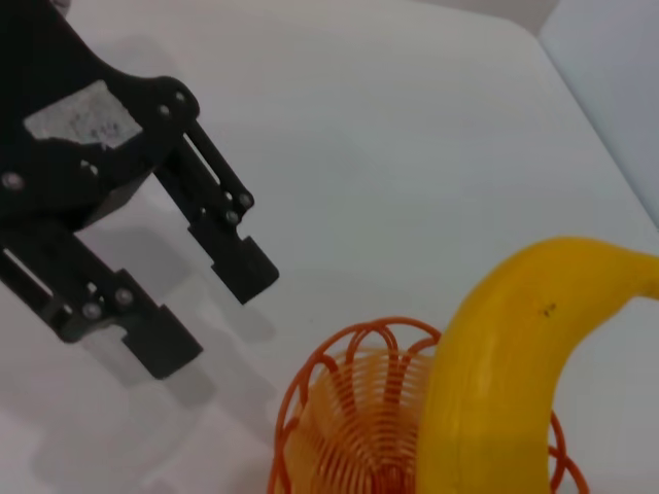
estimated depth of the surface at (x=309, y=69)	42.0cm
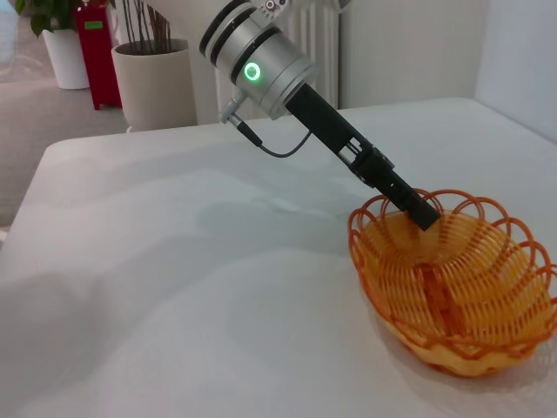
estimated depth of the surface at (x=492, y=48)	72.9cm
